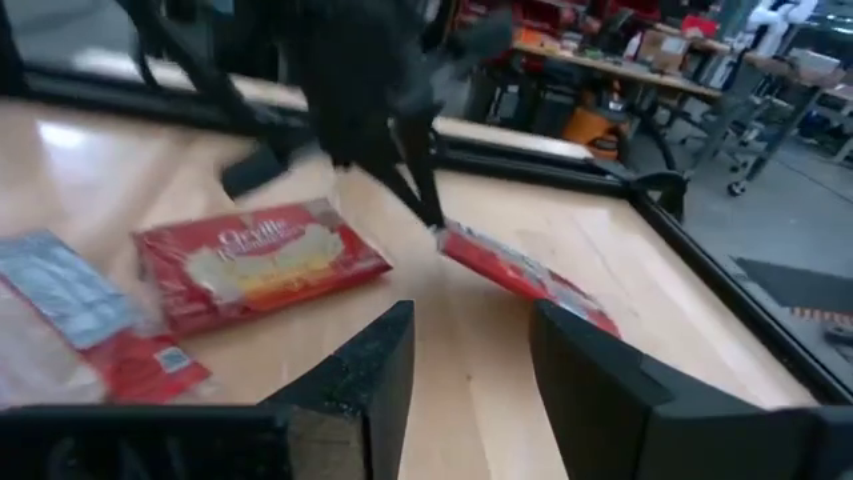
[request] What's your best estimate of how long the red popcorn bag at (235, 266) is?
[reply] Roughly 142 millimeters.
